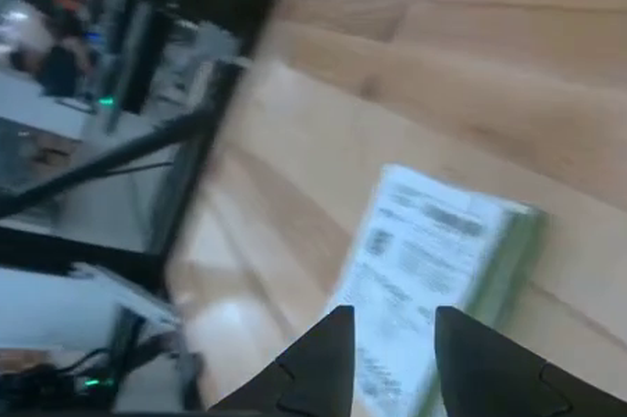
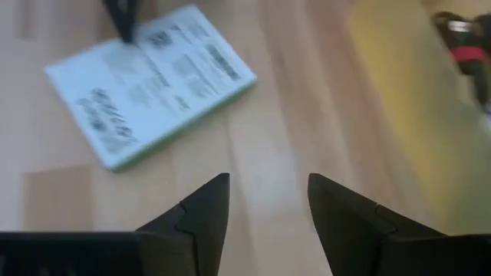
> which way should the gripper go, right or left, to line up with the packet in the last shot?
left
